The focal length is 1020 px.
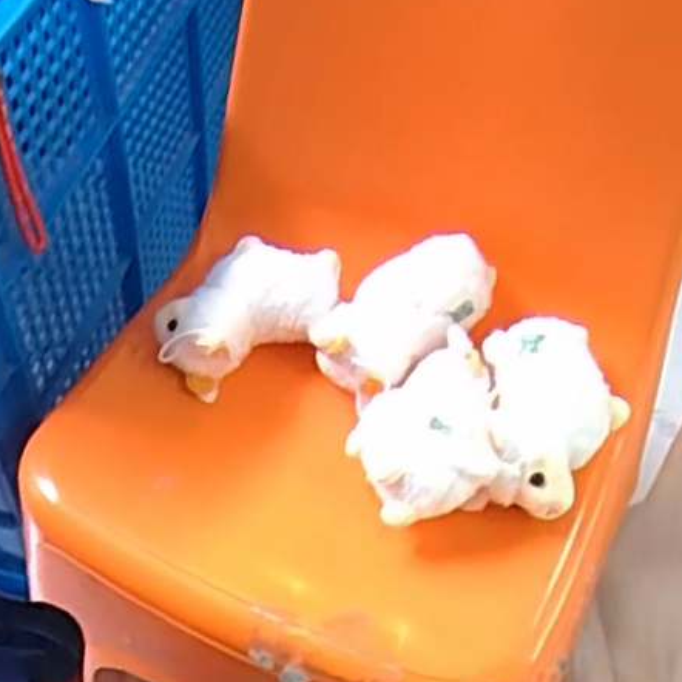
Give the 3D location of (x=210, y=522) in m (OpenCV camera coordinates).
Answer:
(-0.076, 0.105, 0.585)

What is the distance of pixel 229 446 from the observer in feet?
2.064

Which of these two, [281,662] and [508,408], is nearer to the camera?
[281,662]

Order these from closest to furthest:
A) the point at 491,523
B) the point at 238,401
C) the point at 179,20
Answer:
1. the point at 491,523
2. the point at 238,401
3. the point at 179,20

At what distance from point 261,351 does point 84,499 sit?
0.157 metres

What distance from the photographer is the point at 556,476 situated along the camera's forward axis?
567mm

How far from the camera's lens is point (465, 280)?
24.88 inches

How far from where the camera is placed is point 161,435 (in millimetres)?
626

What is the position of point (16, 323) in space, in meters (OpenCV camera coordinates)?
(-0.215, -0.012, 0.653)

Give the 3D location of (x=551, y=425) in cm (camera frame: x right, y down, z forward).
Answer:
(11.9, 4.8, 59.7)

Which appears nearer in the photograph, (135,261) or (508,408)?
(508,408)

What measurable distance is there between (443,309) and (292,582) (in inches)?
7.64

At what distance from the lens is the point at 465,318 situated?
25.36 inches

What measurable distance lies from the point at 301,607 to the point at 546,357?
20.6 cm

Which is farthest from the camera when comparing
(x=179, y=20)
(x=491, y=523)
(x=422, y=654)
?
(x=179, y=20)

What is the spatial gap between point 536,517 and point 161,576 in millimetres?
212

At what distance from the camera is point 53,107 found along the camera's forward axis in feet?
2.115

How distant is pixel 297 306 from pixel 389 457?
0.423ft

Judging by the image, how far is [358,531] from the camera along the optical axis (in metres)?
0.589

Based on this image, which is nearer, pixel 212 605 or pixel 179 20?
pixel 212 605

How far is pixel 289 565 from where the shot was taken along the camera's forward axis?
1.860 feet

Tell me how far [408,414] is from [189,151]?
449mm

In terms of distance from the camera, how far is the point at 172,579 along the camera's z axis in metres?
0.555
